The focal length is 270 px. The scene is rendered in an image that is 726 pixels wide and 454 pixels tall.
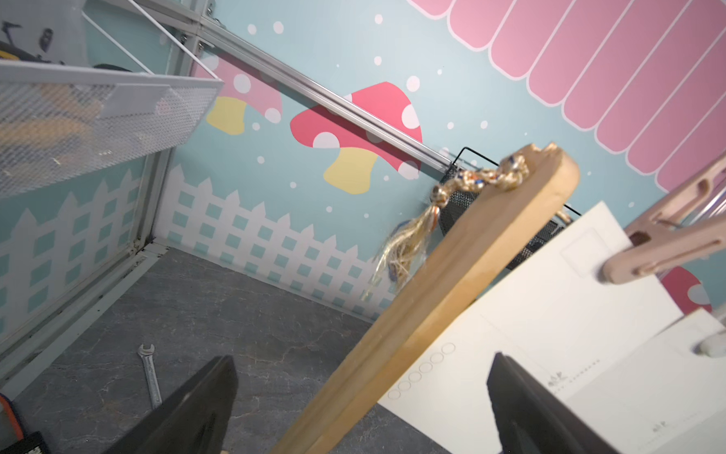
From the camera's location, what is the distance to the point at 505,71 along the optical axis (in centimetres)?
55.6

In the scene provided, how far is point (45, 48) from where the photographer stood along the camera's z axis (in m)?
0.164

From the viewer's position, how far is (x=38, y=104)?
0.128 m

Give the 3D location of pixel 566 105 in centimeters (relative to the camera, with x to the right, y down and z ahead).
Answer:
(44.4, -24.9, 59.6)

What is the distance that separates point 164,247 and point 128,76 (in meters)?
0.528

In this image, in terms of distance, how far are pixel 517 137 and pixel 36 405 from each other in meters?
0.861

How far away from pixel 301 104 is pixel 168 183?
32.1 cm

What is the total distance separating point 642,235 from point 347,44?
20.59 inches

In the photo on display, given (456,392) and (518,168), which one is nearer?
(518,168)

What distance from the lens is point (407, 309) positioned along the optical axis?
12.3cm

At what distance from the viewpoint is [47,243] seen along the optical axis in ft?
1.224

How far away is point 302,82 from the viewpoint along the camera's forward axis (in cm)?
49.8

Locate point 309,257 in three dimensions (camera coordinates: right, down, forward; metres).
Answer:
(-0.132, 0.069, 0.676)

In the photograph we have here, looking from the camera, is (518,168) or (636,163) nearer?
(518,168)

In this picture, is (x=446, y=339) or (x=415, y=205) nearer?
(x=446, y=339)

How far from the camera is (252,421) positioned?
0.408 metres

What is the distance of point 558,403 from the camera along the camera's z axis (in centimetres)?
7.4

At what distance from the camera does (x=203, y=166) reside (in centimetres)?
56.1

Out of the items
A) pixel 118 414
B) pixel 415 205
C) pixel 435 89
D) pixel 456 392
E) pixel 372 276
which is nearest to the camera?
pixel 456 392

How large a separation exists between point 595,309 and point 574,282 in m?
0.020

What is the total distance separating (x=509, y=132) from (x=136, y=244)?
83.5cm

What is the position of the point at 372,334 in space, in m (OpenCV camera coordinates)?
(0.005, 0.050, 0.138)

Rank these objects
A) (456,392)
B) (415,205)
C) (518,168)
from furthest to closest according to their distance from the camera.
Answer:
(415,205) → (456,392) → (518,168)
